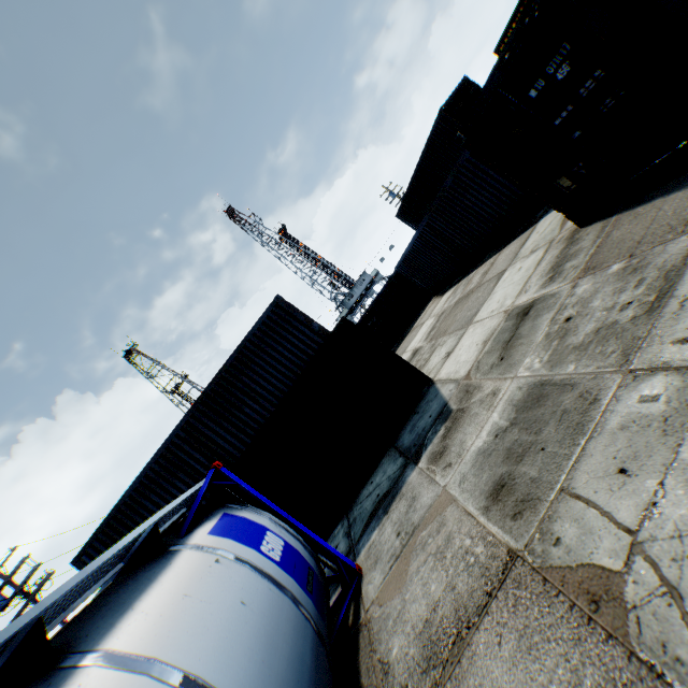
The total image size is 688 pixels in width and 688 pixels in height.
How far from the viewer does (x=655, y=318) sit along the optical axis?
3408 millimetres

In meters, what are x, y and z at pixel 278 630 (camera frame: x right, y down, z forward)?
(-0.62, 2.74, 3.29)

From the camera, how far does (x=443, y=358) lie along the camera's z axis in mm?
9734

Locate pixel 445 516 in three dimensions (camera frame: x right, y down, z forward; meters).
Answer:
(1.33, 2.26, 4.50)

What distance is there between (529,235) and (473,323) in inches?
126

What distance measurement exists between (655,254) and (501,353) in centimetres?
266

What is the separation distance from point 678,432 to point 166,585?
14.4ft

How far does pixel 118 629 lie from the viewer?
2.58 meters

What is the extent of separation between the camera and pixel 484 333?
25.9 feet

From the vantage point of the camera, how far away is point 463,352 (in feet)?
27.5

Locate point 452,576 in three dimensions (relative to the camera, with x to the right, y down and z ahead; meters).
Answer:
(1.15, 2.47, 3.65)

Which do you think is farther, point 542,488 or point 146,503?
point 146,503

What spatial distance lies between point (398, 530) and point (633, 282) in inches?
185

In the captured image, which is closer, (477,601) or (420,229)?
(477,601)

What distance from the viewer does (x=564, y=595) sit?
247 cm

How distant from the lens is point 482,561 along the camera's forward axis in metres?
3.40

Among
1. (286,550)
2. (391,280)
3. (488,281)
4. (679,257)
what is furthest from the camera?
(391,280)

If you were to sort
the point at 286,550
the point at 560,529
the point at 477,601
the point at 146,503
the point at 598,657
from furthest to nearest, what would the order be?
the point at 146,503 > the point at 286,550 > the point at 477,601 > the point at 560,529 > the point at 598,657

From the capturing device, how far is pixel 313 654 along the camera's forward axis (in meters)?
3.48

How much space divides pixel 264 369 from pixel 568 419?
447 inches

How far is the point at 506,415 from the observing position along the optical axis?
4.74 metres

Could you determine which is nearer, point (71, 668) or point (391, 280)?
point (71, 668)

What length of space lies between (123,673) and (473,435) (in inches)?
181
